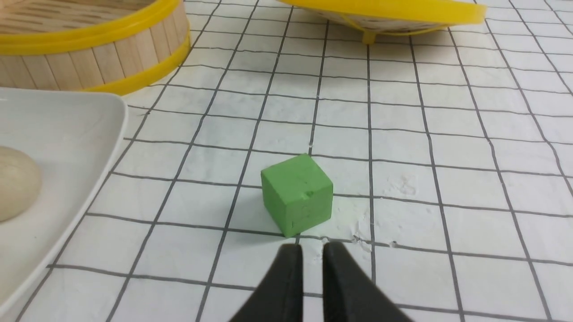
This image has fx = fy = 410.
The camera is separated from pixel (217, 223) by 27.4 cm.
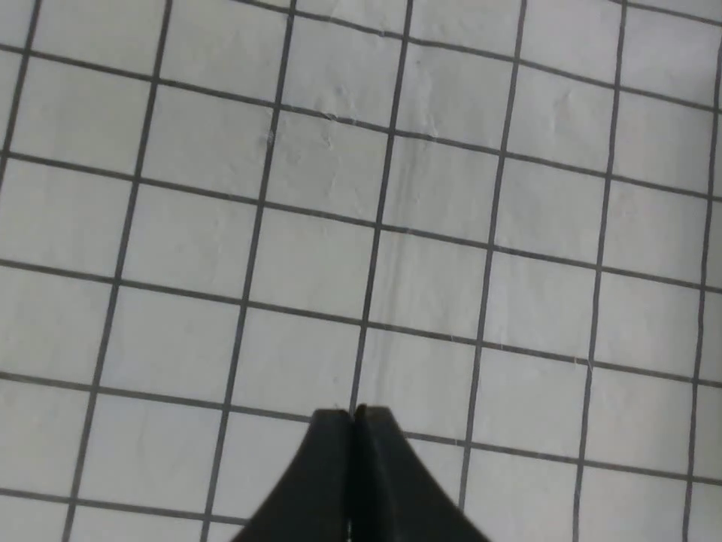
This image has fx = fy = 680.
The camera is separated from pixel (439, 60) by 28.8 cm.
